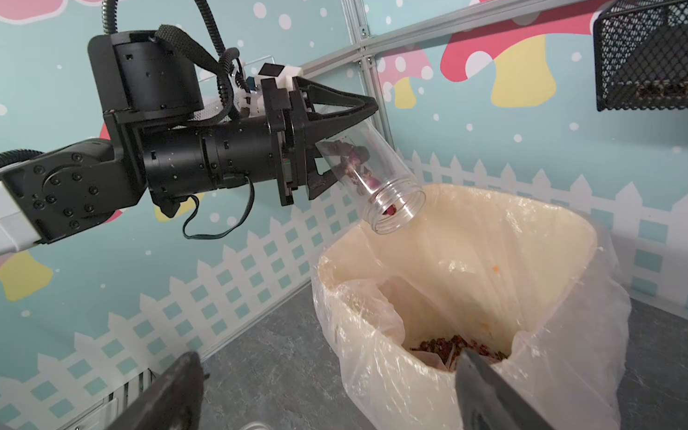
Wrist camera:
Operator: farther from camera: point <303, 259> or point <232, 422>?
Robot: point <303, 259>
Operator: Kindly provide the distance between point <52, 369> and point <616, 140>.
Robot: 100.7 cm
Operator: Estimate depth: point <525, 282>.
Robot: 35.1 cm
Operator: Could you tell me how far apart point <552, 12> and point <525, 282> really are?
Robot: 35.9 cm
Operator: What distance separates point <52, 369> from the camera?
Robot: 57.2 cm
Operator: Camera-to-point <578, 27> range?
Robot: 42.6 cm
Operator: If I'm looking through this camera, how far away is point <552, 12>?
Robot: 43.9 cm
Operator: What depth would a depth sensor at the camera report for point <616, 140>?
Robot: 45.5 cm
